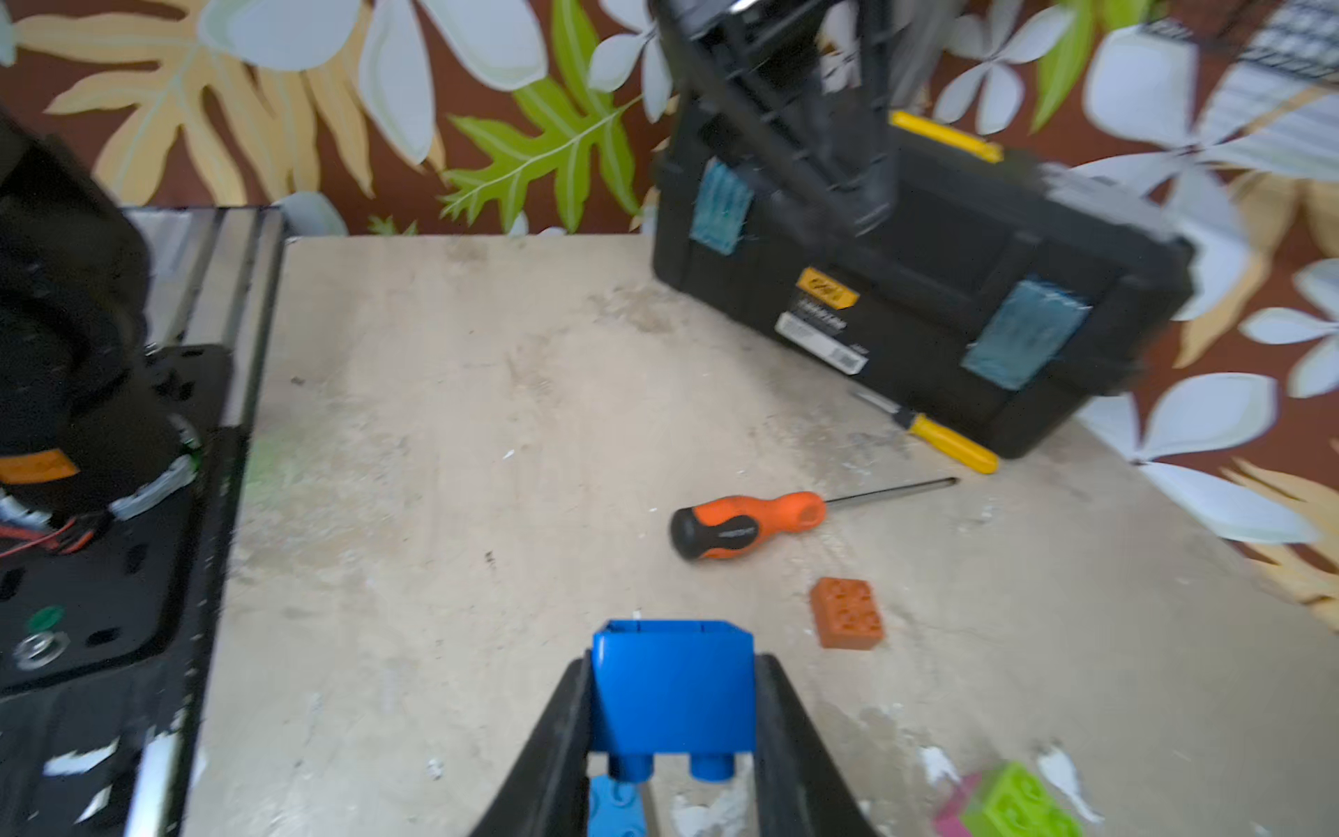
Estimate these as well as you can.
If a vertical crop line were drawn between the orange-handled screwdriver seen at (722,527) and the yellow-handled screwdriver seen at (950,443), which side, right or left, should you keep to retain the yellow-handled screwdriver seen at (950,443)?
Answer:
Right
To guard the yellow-handled screwdriver seen at (950,443) against a sideways collision with the orange-handled screwdriver seen at (722,527), on which side of the yellow-handled screwdriver seen at (950,443) should a bumper go, right or left?
Answer:
Left
